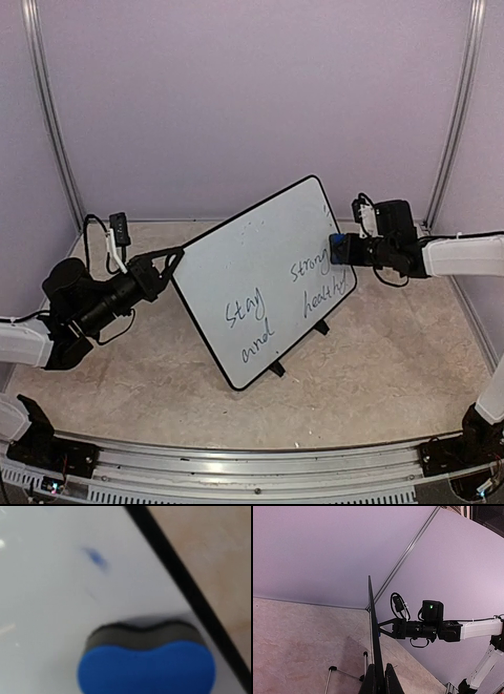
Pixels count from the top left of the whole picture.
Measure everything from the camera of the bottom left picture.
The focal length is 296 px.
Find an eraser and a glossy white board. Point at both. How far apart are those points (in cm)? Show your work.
Eraser: at (146, 669), depth ≈ 7.8 cm
Glossy white board: at (47, 574), depth ≈ 8.7 cm
Offset across the image ≈ 3.9 cm
Depth offset = 8.7 - 7.8 = 0.9 cm
Distance = √(offset across the image² + depth offset²) = √(3.9² + 0.9²) = 4.0 cm
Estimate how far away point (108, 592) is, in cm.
9.0
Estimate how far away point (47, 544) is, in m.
0.085
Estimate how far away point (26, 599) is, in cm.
8.9
